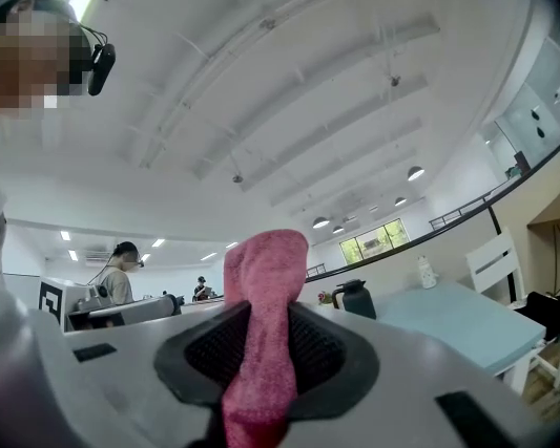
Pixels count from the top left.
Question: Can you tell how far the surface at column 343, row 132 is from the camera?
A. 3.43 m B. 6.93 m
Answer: A

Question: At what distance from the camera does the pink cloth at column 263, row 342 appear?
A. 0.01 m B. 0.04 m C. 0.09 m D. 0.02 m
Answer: C

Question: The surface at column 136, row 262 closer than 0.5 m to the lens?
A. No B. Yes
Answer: A

